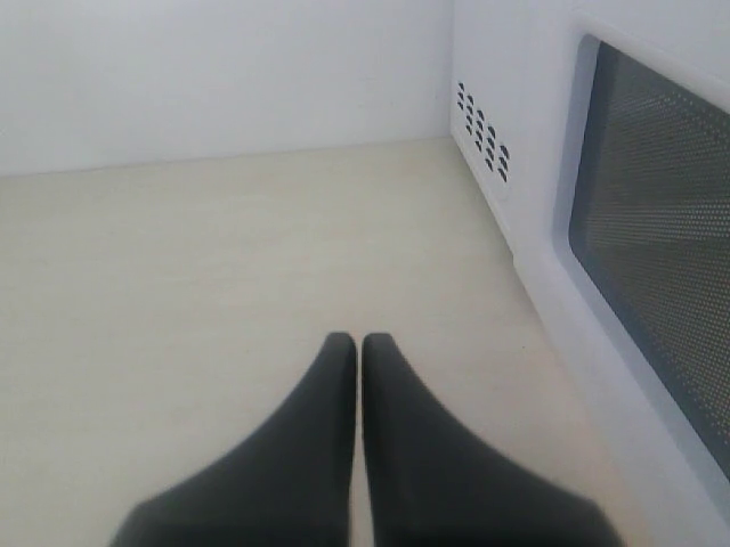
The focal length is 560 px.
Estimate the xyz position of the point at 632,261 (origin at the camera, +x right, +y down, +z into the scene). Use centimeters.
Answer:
(12.8, 0.6, 26.9)

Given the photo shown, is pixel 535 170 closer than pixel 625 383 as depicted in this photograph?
No

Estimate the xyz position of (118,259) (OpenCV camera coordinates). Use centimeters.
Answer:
(-21.7, 1.0, 50.1)

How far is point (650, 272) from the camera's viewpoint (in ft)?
0.83

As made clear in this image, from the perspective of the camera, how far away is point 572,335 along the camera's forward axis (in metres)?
0.33

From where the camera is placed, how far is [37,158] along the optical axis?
0.64m

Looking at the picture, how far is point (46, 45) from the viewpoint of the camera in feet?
1.88

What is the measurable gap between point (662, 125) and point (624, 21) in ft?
0.16

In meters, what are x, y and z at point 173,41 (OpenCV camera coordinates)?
(-0.194, -0.212, 0.581)

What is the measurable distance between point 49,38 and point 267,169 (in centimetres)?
24.9

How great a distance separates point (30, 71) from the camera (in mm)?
587

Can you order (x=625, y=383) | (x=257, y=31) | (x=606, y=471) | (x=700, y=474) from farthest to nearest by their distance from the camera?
(x=257, y=31) > (x=606, y=471) > (x=625, y=383) > (x=700, y=474)

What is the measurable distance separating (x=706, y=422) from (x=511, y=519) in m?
0.21

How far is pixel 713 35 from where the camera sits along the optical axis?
0.614 feet

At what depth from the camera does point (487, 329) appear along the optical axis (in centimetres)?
39.2

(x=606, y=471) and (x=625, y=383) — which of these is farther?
(x=606, y=471)

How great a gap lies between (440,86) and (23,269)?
453mm

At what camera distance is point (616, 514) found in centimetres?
27.8

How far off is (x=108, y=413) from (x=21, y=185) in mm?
407

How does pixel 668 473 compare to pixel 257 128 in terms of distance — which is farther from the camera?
pixel 257 128

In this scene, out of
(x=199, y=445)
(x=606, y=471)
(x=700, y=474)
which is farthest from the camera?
(x=199, y=445)

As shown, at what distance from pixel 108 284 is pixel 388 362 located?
430 mm

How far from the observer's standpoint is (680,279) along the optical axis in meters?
0.23
